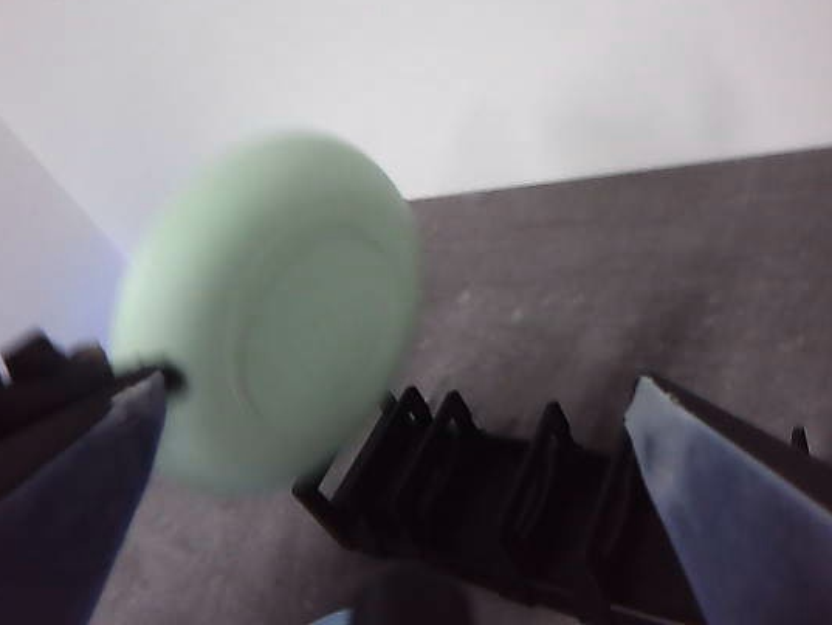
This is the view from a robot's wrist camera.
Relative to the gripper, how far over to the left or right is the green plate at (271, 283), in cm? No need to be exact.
6 cm to the left to line up with the green plate at (271, 283).

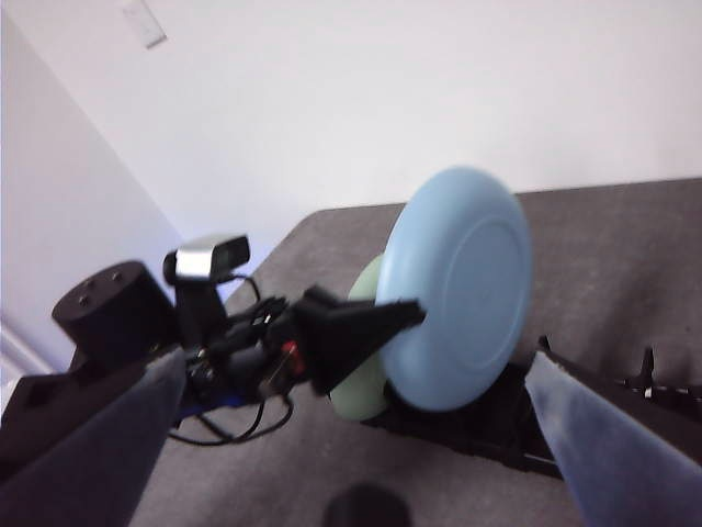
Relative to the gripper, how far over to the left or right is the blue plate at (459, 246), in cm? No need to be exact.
7 cm to the right to line up with the blue plate at (459, 246).

